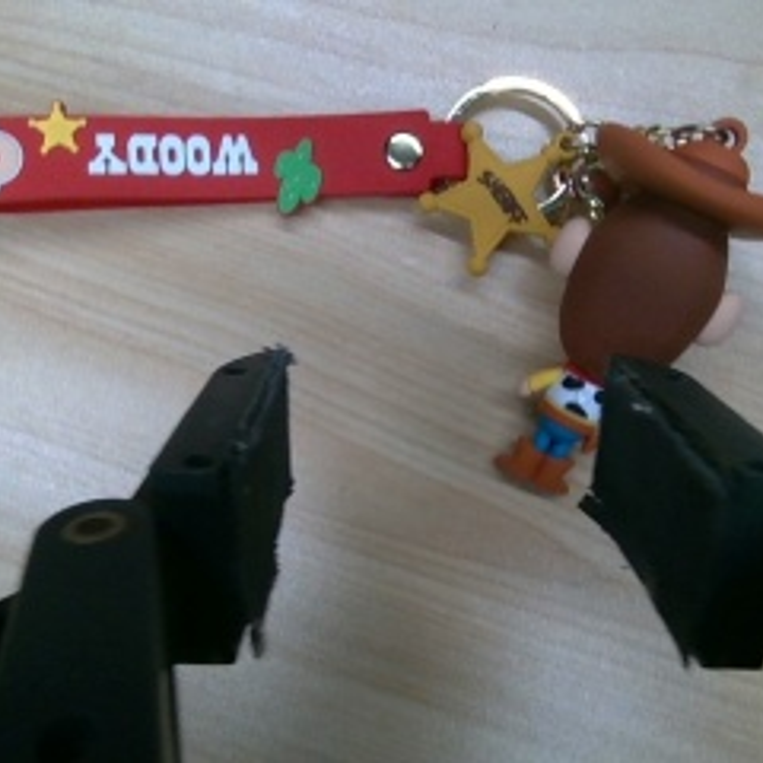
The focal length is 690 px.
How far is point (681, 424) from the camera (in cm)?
8.1
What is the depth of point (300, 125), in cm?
13.9
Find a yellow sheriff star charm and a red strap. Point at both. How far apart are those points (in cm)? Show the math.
Yellow sheriff star charm: at (494, 198), depth ≈ 13.6 cm
Red strap: at (39, 163), depth ≈ 13.2 cm
Offset across the image ≈ 8.8 cm
Depth offset = 13.6 − 13.2 = 0.4 cm
Total distance = √(offset across the image² + depth offset²) = √(8.8² + 0.4²) = 8.8 cm
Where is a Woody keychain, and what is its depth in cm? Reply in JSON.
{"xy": [634, 198], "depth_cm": 12.3}
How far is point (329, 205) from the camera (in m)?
0.146
